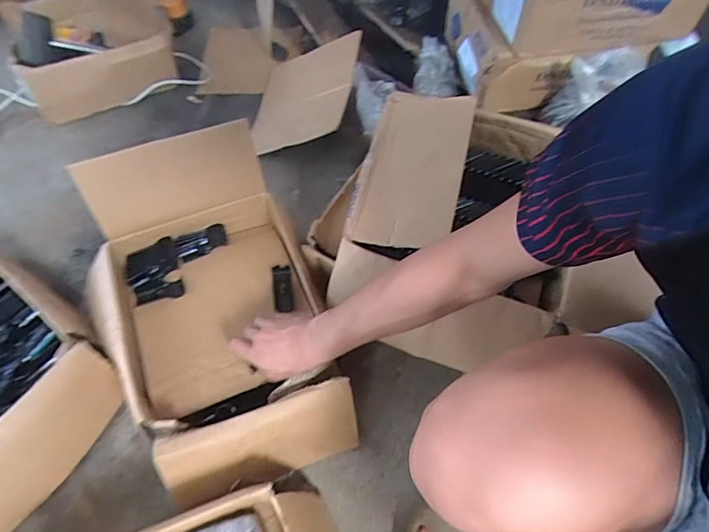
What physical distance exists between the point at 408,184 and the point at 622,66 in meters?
0.414

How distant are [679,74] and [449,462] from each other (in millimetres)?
259

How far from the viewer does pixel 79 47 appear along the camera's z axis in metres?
1.140

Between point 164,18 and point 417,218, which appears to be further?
point 164,18

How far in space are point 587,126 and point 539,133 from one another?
1.505ft

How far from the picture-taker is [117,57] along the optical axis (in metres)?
1.081

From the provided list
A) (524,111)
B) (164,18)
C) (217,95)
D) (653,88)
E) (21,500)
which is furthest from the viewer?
(164,18)

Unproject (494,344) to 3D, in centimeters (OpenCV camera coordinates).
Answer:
(19.4, 10.9, 64.1)

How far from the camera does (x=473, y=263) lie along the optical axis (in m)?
0.462

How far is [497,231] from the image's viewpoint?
17.61 inches

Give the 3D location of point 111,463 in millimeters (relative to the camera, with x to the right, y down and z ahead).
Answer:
(-362, 295, 692)

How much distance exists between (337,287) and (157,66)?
2.676ft

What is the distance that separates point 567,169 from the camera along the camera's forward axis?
323 millimetres

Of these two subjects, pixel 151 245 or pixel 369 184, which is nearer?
pixel 369 184

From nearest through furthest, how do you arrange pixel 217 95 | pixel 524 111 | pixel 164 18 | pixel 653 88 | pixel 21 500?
pixel 653 88, pixel 21 500, pixel 524 111, pixel 217 95, pixel 164 18

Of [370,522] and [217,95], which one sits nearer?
[370,522]

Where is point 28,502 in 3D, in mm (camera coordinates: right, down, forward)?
(-440, 318, 625)

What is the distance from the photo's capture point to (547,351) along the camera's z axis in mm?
336

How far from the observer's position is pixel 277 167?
100.4 centimetres

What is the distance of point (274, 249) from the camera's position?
82.3cm

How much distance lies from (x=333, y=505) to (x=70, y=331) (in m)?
0.450

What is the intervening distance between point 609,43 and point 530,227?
1.818 feet

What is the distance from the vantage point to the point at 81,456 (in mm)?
670
